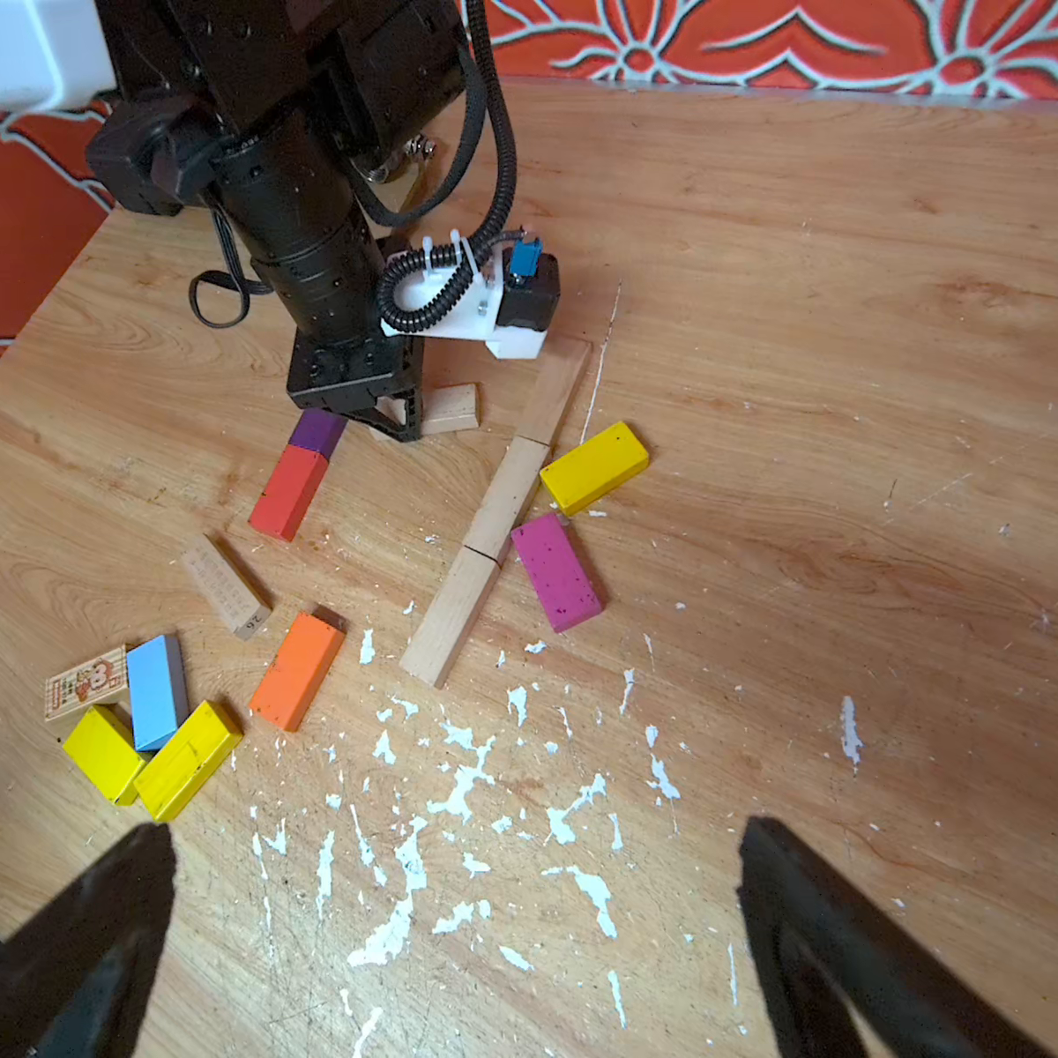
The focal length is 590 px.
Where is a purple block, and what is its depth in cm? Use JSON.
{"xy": [316, 430], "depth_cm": 42.2}
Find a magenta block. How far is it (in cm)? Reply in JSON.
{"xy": [556, 573], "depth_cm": 33.6}
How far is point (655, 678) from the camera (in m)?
0.315
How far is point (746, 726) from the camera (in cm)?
29.6
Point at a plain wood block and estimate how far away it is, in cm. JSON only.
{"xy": [450, 406], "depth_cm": 40.9}
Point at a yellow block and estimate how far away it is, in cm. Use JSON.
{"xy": [592, 466], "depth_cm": 35.7}
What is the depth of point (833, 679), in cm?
29.4
